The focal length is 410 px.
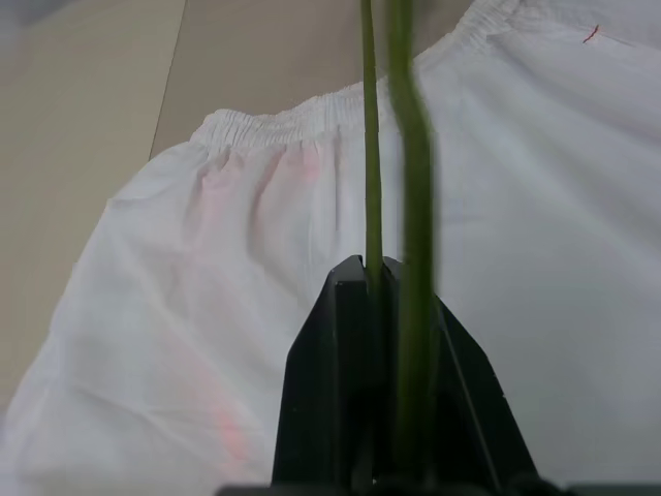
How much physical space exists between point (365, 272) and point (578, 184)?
0.133 meters

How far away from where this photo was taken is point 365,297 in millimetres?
75

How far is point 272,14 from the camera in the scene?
36.3 cm

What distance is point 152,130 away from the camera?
360mm

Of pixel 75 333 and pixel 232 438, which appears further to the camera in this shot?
pixel 75 333

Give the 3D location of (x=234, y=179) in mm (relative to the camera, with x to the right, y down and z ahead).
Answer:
(-56, -43, 249)

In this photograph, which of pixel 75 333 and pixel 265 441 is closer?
pixel 265 441

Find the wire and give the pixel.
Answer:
(368,123)

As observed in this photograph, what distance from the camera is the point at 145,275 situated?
0.240 m

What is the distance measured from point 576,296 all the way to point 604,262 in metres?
0.017

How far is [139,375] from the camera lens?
0.685 feet

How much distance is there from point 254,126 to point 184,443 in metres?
0.193

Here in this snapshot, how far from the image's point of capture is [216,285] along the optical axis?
21.4 centimetres

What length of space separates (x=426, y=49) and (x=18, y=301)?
365mm

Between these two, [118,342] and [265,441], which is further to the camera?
[118,342]

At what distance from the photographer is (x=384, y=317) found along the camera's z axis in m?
0.072

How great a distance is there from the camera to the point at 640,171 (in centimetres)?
15.9

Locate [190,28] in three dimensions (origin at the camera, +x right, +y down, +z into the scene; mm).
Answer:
(-142, -232, 423)
